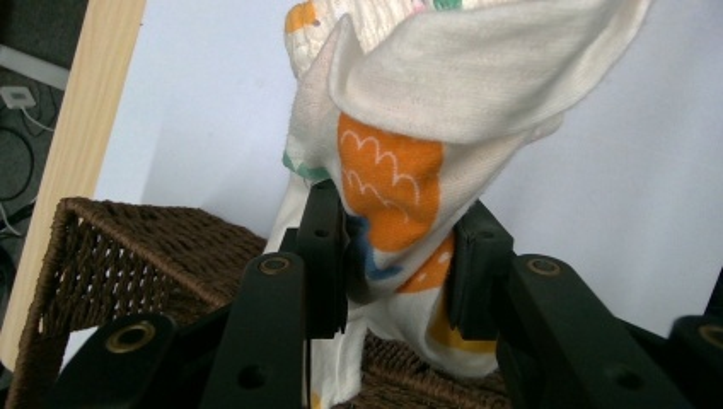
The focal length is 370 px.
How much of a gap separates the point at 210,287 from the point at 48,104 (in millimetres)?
1541

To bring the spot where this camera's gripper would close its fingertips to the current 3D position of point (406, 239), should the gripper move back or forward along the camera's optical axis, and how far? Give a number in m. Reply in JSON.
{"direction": "back", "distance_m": 0.034}

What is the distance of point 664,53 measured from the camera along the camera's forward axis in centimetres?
24.0

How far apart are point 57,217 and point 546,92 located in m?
0.263

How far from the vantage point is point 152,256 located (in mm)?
200

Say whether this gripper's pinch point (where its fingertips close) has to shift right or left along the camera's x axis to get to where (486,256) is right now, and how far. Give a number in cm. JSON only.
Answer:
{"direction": "right", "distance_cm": 1.7}

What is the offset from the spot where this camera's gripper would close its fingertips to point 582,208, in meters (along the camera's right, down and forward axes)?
(0.140, -0.005, 0.137)

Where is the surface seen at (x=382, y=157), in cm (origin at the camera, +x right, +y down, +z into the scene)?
(0.4, -0.9, 7.4)

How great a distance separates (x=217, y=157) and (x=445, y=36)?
292 mm

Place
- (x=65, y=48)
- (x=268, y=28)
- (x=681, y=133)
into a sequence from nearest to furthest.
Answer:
(x=681, y=133) < (x=268, y=28) < (x=65, y=48)

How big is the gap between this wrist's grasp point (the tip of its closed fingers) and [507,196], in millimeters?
176

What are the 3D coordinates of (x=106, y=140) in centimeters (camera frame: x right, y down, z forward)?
(-25.2, -6.4, 36.3)

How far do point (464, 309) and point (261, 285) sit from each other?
0.046 meters

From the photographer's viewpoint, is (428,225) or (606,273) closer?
(428,225)

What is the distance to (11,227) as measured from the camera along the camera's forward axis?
1.313 meters

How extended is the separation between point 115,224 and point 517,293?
0.226m

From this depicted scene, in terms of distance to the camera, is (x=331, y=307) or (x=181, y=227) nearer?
(x=331, y=307)

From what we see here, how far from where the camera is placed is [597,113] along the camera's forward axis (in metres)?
0.249

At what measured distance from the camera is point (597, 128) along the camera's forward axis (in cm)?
24.9

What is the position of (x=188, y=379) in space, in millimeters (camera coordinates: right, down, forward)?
(-29, 29, 62)

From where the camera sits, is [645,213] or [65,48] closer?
[645,213]

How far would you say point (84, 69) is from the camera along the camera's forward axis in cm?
36.7

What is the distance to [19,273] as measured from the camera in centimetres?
40.8

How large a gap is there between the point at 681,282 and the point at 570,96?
248mm

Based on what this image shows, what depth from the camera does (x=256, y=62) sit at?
31.1 centimetres

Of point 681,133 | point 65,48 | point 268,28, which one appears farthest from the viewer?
point 65,48

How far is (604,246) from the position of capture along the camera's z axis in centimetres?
24.7
